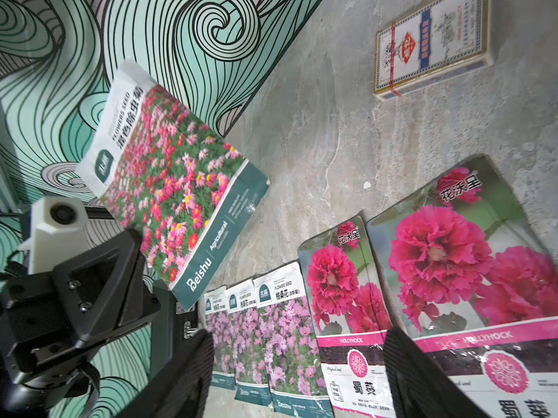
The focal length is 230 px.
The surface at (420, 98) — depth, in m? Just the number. 0.205
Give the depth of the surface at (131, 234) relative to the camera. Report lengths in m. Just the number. 0.196
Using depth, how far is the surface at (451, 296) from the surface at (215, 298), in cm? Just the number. 42.6
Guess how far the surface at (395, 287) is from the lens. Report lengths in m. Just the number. 0.209
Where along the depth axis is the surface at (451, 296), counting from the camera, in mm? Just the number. 175
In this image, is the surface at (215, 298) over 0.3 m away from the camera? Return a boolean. True
